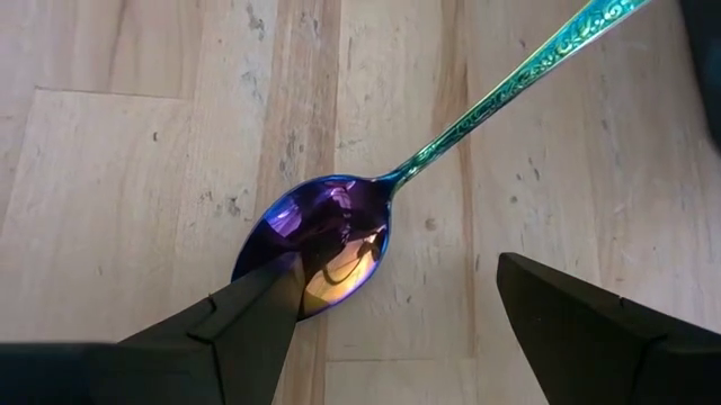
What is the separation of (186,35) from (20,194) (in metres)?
0.067

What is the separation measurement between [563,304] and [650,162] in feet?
0.331

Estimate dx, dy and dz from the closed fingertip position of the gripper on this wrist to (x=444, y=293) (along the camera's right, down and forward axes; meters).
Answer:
(0.016, 0.010, 0.009)

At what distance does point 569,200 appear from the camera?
13.1cm

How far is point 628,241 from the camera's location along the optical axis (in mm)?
133

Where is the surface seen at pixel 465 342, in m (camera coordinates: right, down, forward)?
(0.033, 0.044, 0.117)

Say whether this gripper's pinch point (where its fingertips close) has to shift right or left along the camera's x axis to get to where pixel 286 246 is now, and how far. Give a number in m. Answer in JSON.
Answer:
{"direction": "left", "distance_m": 0.031}

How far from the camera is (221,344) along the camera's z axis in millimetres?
61

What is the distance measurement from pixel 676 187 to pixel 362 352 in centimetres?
13.6

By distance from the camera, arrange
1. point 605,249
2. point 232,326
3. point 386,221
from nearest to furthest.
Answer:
1. point 232,326
2. point 386,221
3. point 605,249

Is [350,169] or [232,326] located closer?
[232,326]

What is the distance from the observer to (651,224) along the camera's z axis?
0.444 ft

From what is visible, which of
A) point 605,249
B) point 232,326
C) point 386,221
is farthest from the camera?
point 605,249

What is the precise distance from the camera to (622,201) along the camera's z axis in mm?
135

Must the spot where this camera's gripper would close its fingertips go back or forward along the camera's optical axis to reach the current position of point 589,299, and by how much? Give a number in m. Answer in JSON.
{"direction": "back", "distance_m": 0.036}

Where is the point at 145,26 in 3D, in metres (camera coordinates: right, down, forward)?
(-0.070, -0.058, 0.116)

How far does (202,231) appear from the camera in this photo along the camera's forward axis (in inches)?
4.31

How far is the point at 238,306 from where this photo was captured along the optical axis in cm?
7.0

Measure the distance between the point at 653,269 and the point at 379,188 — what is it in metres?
0.110

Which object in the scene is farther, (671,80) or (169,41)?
(671,80)

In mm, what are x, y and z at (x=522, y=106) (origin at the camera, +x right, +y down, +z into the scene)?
(58, -36, 133)

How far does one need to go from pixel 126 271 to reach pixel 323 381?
0.066m

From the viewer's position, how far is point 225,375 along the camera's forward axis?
0.205ft

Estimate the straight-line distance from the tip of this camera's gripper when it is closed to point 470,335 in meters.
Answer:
0.035

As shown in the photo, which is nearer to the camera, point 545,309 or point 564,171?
point 545,309

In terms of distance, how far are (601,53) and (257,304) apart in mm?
156

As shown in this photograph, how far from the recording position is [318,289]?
0.326 ft
